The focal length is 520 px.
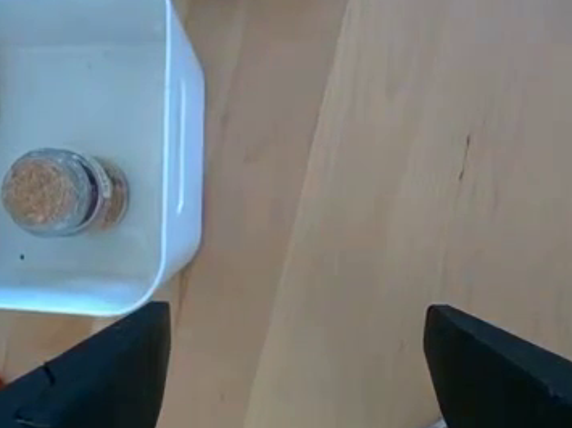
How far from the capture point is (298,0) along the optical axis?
10.71 inches

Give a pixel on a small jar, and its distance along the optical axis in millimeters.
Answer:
(60,195), 215 millimeters

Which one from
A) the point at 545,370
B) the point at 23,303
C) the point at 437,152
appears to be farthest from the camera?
the point at 437,152

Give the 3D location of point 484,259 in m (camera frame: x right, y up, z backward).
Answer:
(0.096, -0.023, -0.262)

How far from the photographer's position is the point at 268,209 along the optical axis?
0.889 ft

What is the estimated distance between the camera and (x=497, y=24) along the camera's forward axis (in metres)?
0.264

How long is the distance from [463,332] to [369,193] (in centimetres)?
17.9

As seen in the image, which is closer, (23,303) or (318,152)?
(23,303)

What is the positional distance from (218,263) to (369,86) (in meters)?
0.119

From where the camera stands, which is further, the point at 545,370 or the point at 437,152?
the point at 437,152

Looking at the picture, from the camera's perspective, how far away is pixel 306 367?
0.878ft

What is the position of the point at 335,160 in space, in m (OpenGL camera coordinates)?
(0.025, 0.027, -0.269)

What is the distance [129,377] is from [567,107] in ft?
0.830

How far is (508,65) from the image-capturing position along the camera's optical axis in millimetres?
263

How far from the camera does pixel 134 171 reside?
0.275 metres

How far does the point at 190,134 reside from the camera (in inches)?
9.40

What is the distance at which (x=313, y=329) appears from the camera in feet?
0.878

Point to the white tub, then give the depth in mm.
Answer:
(171, 150), 199 mm

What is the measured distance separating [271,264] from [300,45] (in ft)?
0.372
